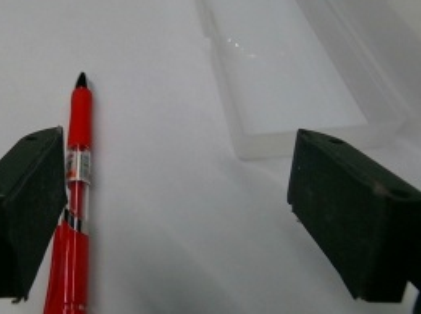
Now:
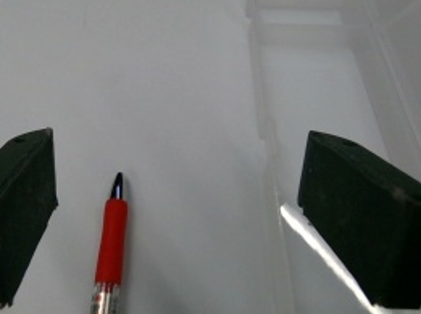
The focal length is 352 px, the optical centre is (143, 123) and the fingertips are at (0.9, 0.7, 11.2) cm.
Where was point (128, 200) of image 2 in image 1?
[92, 91]
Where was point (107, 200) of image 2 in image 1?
[73, 91]
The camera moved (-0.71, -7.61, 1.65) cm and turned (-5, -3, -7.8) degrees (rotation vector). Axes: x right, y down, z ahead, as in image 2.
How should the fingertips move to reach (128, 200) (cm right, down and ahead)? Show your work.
Same point in image 1: (92, 91)
Lens distortion: small
Without the rotation = (92, 91) rotated by (5, 3, 7.8) degrees = (117, 55)
Parallax in y = 55 − 200 = -145 px
Pixels from centre = 55 − 123 = -68 px
Depth = (focal length × move down − pixels from centre × move ahead) ÷ parallax = (352 × (-7.61) − (-68) × 1.65) ÷ (-145) = (-2678.72 − (-112.2)) ÷ (-145) = -2566.52 ÷ (-145) = 17.7 cm
Right of the camera = (x − centre x) × depth ÷ focal length = (128 − 143) × 17.7 ÷ 352 = -0.8 cm
Down from the camera = (y − centre y) × depth ÷ focal length = (200 − 123) × 17.7 ÷ 352 = 3.9 cm
From the fingertips = (right, down, depth) − fingertips = (-0.8, 3.9, 17.7) − (0.9, 0.7, 11.2) = (-1.7, 3.2, 6.5) cm
Between the fingers? no
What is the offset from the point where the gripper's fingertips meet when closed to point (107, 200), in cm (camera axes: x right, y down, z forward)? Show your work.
Same point in image 1: (73, 91)
Lens distortion: small
Without the rotation = (73, 91) rotated by (5, 3, 7.8) degrees = (98, 52)
Parallax in y = 52 − 200 = -148 px
Pixels from centre = 52 − 123 = -71 px
Depth = (focal length × move down − pixels from centre × move ahead) ÷ parallax = (352 × (-7.61) − (-71) × 1.65) ÷ (-148) = (-2678.72 − (-117.15)) ÷ (-148) = -2561.57 ÷ (-148) = 17.3 cm
Right of the camera = (x − centre x) × depth ÷ focal length = (107 − 143) × 17.3 ÷ 352 = -1.8 cm
Down from the camera = (y − centre y) × depth ÷ focal length = (200 − 123) × 17.3 ÷ 352 = 3.8 cm
From the fingertips = (right, down, depth) − fingertips = (-1.8, 3.8, 17.3) − (0.9, 0.7, 11.2) = (-2.7, 3.1, 6.1) cm
Between the fingers? no
